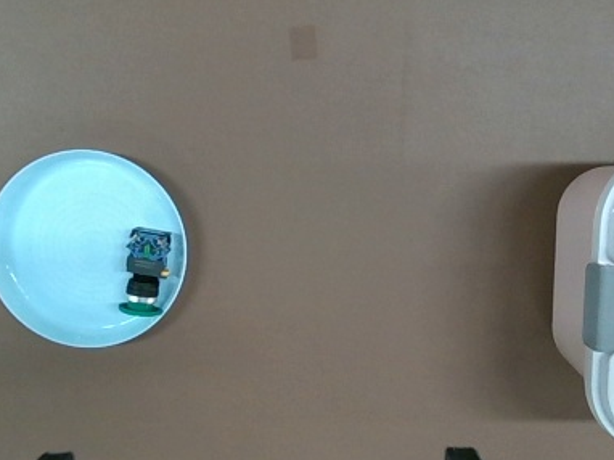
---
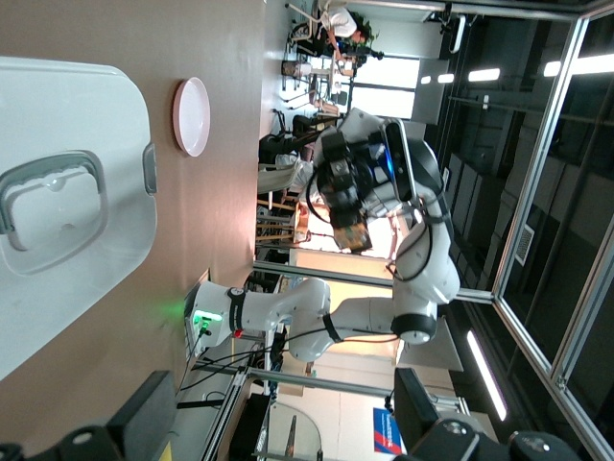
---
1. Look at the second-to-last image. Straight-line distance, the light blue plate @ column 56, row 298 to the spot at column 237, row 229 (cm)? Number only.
18.3
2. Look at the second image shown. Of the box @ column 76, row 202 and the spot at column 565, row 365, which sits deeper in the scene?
spot at column 565, row 365
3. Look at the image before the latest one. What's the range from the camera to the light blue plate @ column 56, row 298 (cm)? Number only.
58.6
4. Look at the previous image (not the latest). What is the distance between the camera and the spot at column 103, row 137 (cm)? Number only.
57.0
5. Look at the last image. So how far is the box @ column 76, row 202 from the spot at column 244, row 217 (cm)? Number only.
115.3
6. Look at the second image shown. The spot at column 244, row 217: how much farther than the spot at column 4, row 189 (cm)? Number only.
122.6
